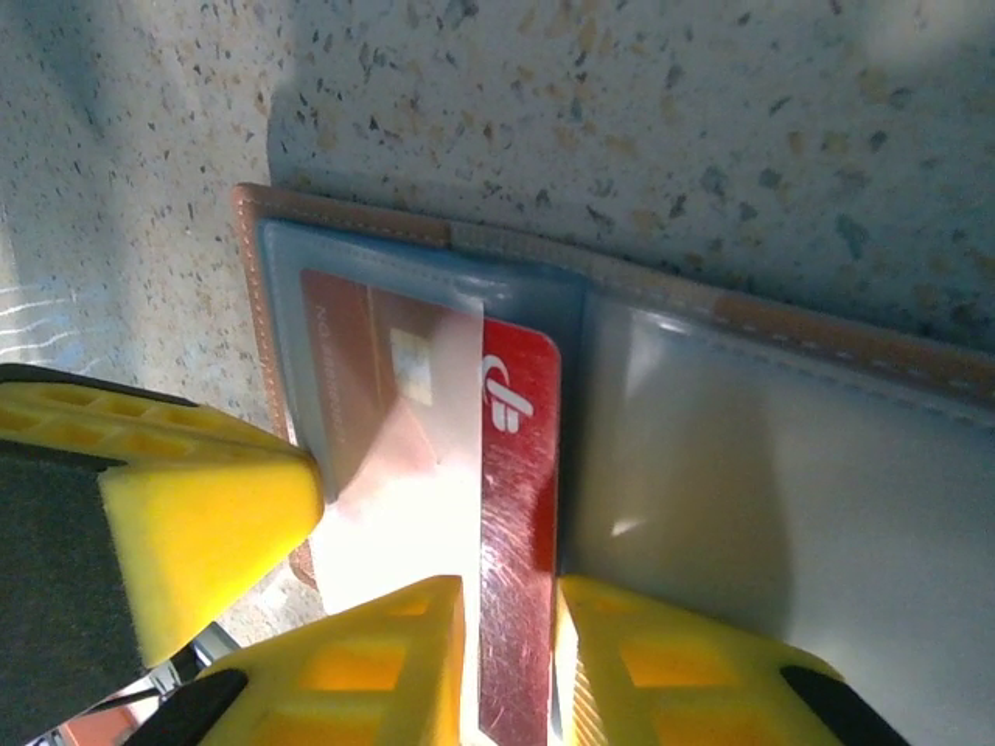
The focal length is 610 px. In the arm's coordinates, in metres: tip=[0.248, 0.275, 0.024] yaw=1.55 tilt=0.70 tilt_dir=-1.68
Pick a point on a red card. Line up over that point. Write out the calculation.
Red card: pixel (521, 451)
Going straight down, the gripper lands at: (517, 597)
Offset right in the image: about 0.001 m
Offset up in the image: about 0.026 m
Image right, in the arm's axes = (cos(yaw), sin(yaw)) = (cos(1.55), sin(1.55)) = (0.021, 1.000)
Image up, in the arm's axes = (-sin(yaw), cos(yaw)) = (-1.000, 0.021)
Move = offset right * image right + offset up * image up = 0.001 * (0.021, 1.000) + 0.026 * (-1.000, 0.021) = (-0.026, 0.002) m
New position = tip + move = (0.248, 0.275) + (-0.026, 0.002) = (0.222, 0.277) m
Length of the move = sqrt((-0.026)^2 + 0.002^2) = 0.026 m
Already lined up (within 0.02 m)? 0.026 >= 0.02, so no
